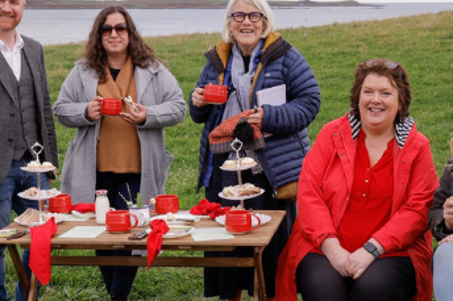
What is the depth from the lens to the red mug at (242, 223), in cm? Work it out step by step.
Opposite edges: (223, 222), (260, 222)
Actual span across the view ≈ 19.0 cm
Span in the image = 260 − 223 = 37 px
Focal length ≈ 770 px
Depth = focal length × actual span ÷ span in the image = 770 × 19.0 ÷ 37 = 395.4 cm
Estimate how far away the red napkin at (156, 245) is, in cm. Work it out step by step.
Opposite edges: (161, 218), (149, 267)
Actual span across the view ≈ 25.7 cm
Span in the image = √((161 − 149)² + (267 − 218)²) = 50 px
Depth = focal length × actual span ÷ span in the image = 770 × 25.7 ÷ 50 = 395.8 cm
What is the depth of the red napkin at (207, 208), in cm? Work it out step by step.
Opposite edges: (189, 212), (229, 207)
Actual span across the view ≈ 23.4 cm
Span in the image = √((229 − 189)² + (212 − 207)²) = 40 px
Depth = focal length × actual span ÷ span in the image = 770 × 23.4 ÷ 40 = 450.4 cm
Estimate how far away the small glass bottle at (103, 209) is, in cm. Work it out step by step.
Opposite edges: (102, 189), (102, 224)
Actual span across the view ≈ 20.0 cm
Span in the image = 224 − 189 = 35 px
Depth = focal length × actual span ÷ span in the image = 770 × 20.0 ÷ 35 = 440.0 cm
